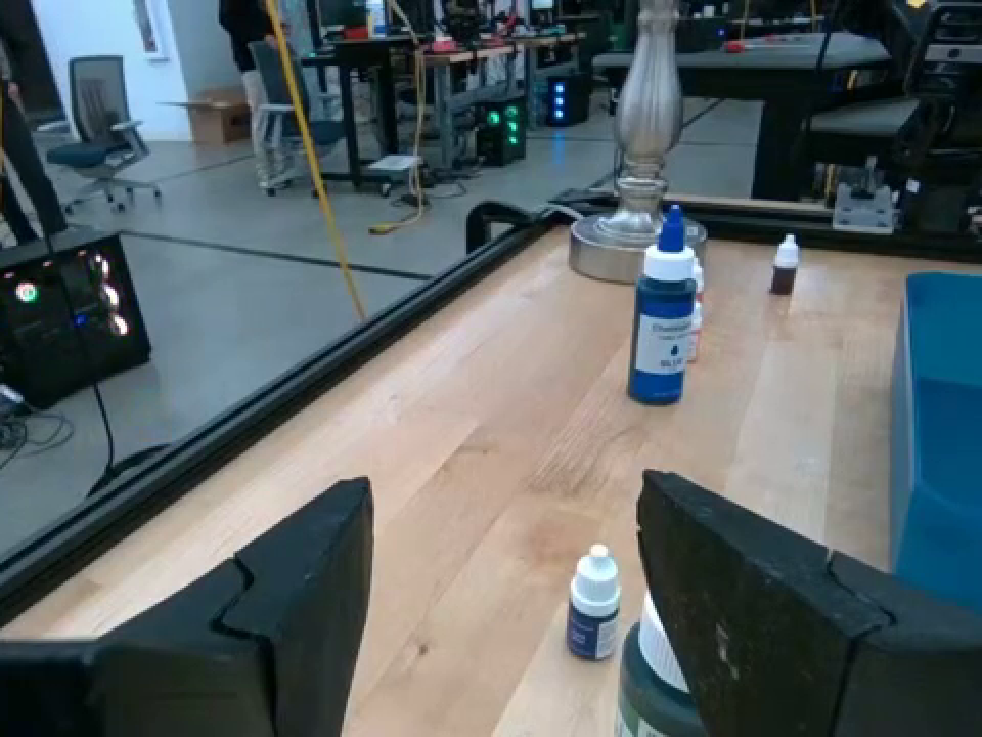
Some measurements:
the blue-labelled bottle @ 667,289 longest visible dimension: 11 centimeters
the blue-labelled bottle @ 667,289 distance to camera: 38 centimeters
grip width for the blue-labelled bottle @ 667,289: 3 centimeters
